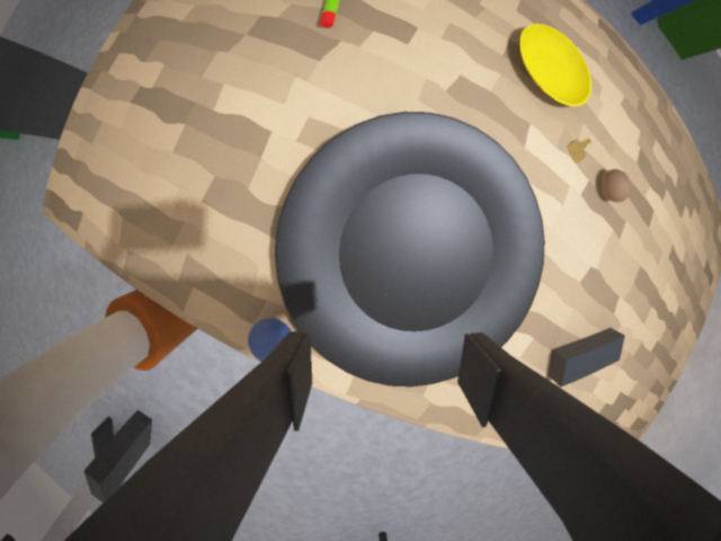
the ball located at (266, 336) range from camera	23.1 cm
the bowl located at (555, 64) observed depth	22.1 cm
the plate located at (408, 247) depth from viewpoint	25.6 cm
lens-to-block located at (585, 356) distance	26.2 cm
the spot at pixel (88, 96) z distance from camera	20.3 cm
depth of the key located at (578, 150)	24.3 cm
